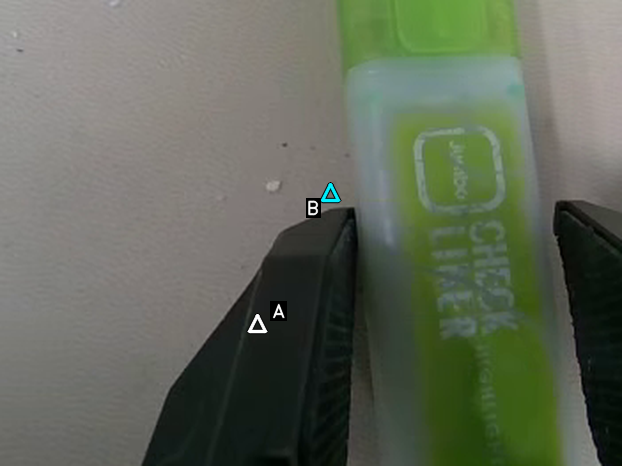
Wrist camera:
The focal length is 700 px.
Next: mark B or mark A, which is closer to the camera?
mark A
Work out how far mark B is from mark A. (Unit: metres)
0.035
